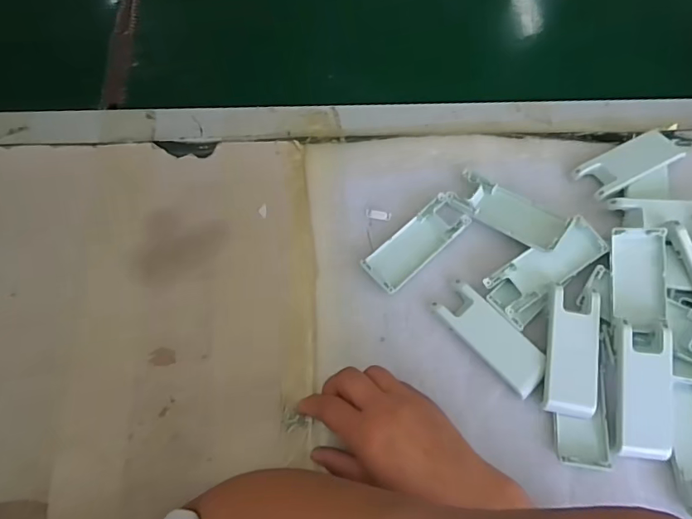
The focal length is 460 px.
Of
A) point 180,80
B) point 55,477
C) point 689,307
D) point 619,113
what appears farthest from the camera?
point 180,80

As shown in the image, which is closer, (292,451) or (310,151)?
(292,451)

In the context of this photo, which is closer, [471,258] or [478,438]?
[478,438]

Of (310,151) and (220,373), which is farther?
(310,151)

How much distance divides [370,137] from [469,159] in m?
0.098

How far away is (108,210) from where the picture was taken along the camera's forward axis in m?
0.467

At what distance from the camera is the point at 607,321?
394 millimetres

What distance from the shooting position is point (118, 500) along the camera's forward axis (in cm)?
34.4

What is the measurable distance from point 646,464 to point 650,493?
20 mm

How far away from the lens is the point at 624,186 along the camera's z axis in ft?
1.441

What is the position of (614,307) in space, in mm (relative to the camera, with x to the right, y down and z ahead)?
(221, 39, 393)

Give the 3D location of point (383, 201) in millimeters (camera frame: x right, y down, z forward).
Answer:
(34, -54, 437)

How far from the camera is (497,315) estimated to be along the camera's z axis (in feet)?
1.289

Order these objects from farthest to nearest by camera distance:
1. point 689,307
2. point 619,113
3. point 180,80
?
point 180,80 → point 619,113 → point 689,307

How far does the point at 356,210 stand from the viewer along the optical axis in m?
0.433

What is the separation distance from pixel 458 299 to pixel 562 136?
0.693 ft

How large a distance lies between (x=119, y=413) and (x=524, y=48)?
4.444 feet

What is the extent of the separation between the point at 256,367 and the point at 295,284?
0.079 metres

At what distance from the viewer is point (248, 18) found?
66.5 cm

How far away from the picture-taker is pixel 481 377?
0.384m

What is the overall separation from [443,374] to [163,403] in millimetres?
230

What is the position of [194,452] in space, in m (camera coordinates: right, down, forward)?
(-0.120, 0.152, 0.358)

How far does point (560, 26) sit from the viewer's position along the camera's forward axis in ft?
4.159
